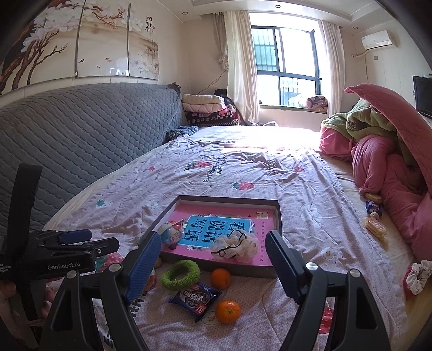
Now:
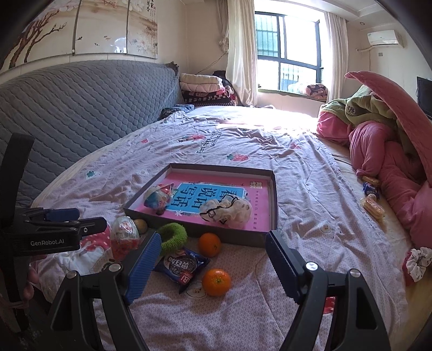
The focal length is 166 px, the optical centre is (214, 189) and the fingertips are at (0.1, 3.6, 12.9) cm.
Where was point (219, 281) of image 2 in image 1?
[230, 311]
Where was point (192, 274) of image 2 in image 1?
[206, 306]
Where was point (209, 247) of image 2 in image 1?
[220, 282]
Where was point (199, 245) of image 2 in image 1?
[211, 279]
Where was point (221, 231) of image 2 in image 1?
[231, 266]
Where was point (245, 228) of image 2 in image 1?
[252, 262]
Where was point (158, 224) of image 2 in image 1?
[172, 260]
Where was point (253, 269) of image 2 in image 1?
[260, 299]
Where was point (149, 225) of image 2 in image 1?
[164, 260]
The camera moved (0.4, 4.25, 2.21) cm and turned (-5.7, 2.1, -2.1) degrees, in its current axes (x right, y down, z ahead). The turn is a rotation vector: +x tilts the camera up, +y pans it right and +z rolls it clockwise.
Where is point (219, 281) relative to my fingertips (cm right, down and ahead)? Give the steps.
In image 1: (230, 311)
Lens distortion: too large to triangulate
Depth by eye ≈ 19.5 cm
Right of the camera ≈ 0.6 cm
Down from the camera ≈ 12.1 cm
Offset = (right, down, depth) - fingertips = (0.6, 12.1, 19.5) - (0.1, 3.6, 12.9) = (0.5, 8.5, 6.6) cm
Between the fingers? no
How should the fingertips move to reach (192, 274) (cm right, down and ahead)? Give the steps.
In image 1: (206, 306)
Lens distortion: too large to triangulate
Depth by eye ≈ 21.1 cm
Right of the camera ≈ -3.1 cm
Down from the camera ≈ 12.0 cm
Offset = (right, down, depth) - fingertips = (-3.1, 12.0, 21.1) - (0.1, 3.6, 12.9) = (-3.2, 8.4, 8.2) cm
Between the fingers? no
